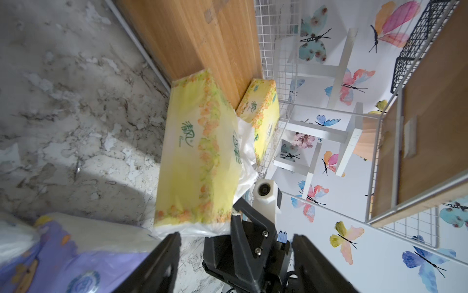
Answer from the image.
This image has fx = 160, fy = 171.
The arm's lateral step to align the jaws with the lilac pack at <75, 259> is 0.09 m left.
